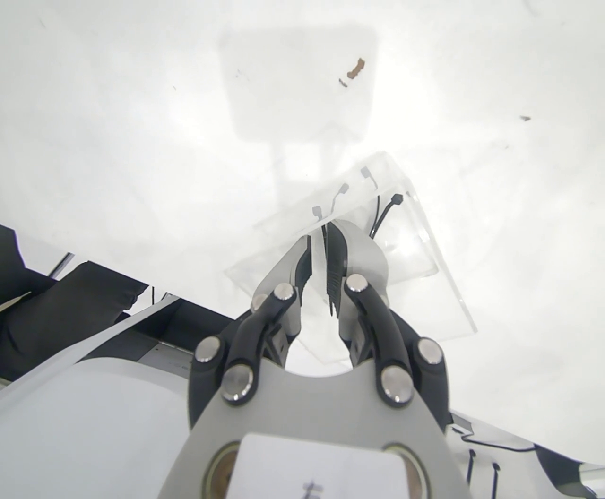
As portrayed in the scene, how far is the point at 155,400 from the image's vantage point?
0.20 metres

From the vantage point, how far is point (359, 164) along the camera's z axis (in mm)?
109

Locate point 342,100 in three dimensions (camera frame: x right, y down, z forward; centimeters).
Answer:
(1.0, -6.0, 9.5)

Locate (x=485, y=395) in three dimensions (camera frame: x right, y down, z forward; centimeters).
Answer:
(16.4, 16.2, 21.1)

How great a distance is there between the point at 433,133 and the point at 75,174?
0.21 meters

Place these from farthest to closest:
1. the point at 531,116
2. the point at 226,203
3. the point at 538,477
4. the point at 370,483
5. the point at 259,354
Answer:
the point at 538,477 > the point at 226,203 > the point at 531,116 > the point at 259,354 > the point at 370,483

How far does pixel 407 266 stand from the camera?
0.457 ft

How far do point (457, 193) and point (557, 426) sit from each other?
12.83 inches

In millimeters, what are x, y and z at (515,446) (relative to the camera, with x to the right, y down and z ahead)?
(1661, 1818, 1775)

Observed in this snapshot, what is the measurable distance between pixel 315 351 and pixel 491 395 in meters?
0.18

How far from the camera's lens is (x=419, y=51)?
3.31 inches

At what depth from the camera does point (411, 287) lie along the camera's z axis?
148 mm

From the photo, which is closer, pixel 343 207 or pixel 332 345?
pixel 343 207

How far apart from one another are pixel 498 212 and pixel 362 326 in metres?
0.10

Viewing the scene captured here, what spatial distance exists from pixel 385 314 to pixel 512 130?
0.325 feet

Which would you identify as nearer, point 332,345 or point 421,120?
point 421,120

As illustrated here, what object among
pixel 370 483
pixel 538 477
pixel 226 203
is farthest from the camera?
pixel 538 477

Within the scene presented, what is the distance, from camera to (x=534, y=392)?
199 millimetres

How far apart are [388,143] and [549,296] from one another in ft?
0.49

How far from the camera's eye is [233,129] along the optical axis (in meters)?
0.11

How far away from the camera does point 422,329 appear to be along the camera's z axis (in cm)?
17.0

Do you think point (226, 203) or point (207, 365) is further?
point (226, 203)

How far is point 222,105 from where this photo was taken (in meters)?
0.10
